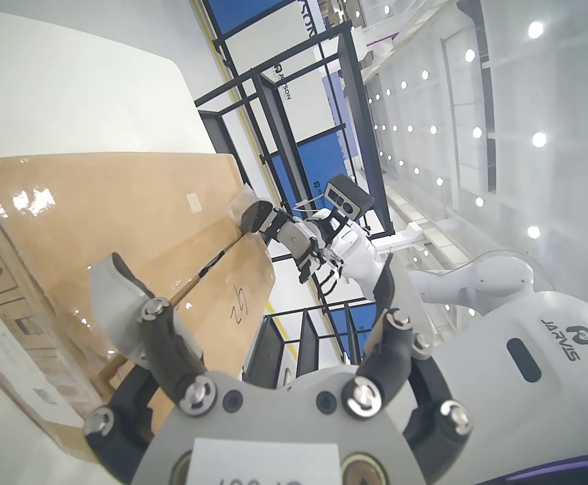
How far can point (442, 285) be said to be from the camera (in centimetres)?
54.1

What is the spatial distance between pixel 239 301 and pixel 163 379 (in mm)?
212

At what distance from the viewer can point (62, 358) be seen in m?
0.105

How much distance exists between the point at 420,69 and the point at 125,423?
6251 mm

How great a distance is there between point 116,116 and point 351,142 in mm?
2947

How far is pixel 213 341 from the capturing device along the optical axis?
20.8 centimetres

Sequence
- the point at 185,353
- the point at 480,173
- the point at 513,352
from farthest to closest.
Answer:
the point at 480,173 > the point at 513,352 > the point at 185,353

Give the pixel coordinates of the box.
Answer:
(115, 197)

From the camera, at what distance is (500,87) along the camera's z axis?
318.4cm

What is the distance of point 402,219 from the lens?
5511 mm

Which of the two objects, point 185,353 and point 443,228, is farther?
point 443,228

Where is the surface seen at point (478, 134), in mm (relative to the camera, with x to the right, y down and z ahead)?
(3652, -2071, 3814)

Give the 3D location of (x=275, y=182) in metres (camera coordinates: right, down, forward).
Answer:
(-0.076, -0.909, 3.111)

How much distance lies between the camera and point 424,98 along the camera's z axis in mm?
4421

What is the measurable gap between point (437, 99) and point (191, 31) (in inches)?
182.21

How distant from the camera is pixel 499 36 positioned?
111.20 inches

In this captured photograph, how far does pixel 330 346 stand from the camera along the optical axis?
10.374ft

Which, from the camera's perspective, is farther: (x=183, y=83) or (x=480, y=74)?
(x=480, y=74)
